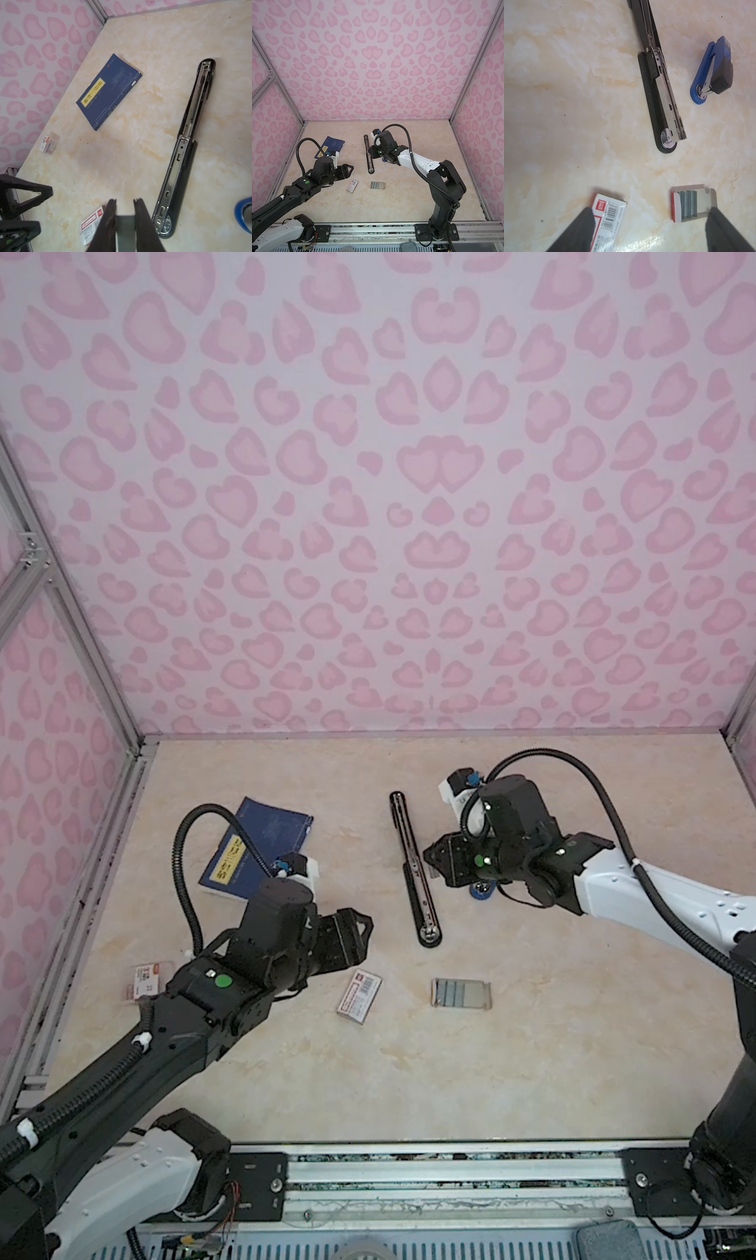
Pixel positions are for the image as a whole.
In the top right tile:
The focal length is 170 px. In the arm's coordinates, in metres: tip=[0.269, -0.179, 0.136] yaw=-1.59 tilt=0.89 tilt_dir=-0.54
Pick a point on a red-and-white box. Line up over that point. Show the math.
Red-and-white box: at (608, 218)
Spot straight below the gripper: (590, 193)
Error right in the picture ≈ 0.018 m
Error up in the picture ≈ -0.025 m
Picture right, in the arm's axes = (cos(yaw), sin(yaw)) = (cos(-1.59), sin(-1.59)) = (-0.019, -1.000)
Picture up, in the arm's axes = (-sin(yaw), cos(yaw)) = (1.000, -0.019)
Move = error right * picture right + error up * picture up = 0.018 * (-0.019, -1.000) + (-0.025) * (1.000, -0.019) = (-0.025, -0.018) m
Goal = tip + move = (0.269, -0.179) + (-0.025, -0.018) = (0.244, -0.197) m
Distance to move = sqrt((-0.025)^2 + (-0.018)^2) = 0.031 m
Lined up before moving (within 0.02 m)? 0.031 >= 0.02, so no
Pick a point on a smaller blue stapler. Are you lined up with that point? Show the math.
Smaller blue stapler: at (712, 72)
Spot straight below the gripper: (590, 193)
Error right in the picture ≈ 0.184 m
Error up in the picture ≈ 0.179 m
Picture right, in the arm's axes = (cos(yaw), sin(yaw)) = (cos(-1.59), sin(-1.59)) = (-0.019, -1.000)
Picture up, in the arm's axes = (-sin(yaw), cos(yaw)) = (1.000, -0.019)
Move = error right * picture right + error up * picture up = 0.184 * (-0.019, -1.000) + 0.179 * (1.000, -0.019) = (0.176, -0.187) m
Goal = tip + move = (0.269, -0.179) + (0.176, -0.187) = (0.445, -0.366) m
Distance to move = sqrt(0.176^2 + (-0.187)^2) = 0.257 m
Lined up (within 0.02 m)? 0.257 >= 0.02, so no
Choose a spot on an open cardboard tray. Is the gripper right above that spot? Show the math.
Open cardboard tray: at (689, 202)
Spot straight below the gripper: (590, 193)
Error right in the picture ≈ 0.144 m
Error up in the picture ≈ -0.020 m
Picture right, in the arm's axes = (cos(yaw), sin(yaw)) = (cos(-1.59), sin(-1.59)) = (-0.019, -1.000)
Picture up, in the arm's axes = (-sin(yaw), cos(yaw)) = (1.000, -0.019)
Move = error right * picture right + error up * picture up = 0.144 * (-0.019, -1.000) + (-0.020) * (1.000, -0.019) = (-0.023, -0.144) m
Goal = tip + move = (0.269, -0.179) + (-0.023, -0.144) = (0.246, -0.323) m
Distance to move = sqrt((-0.023)^2 + (-0.144)^2) = 0.146 m
Lined up (within 0.02 m)? 0.146 >= 0.02, so no
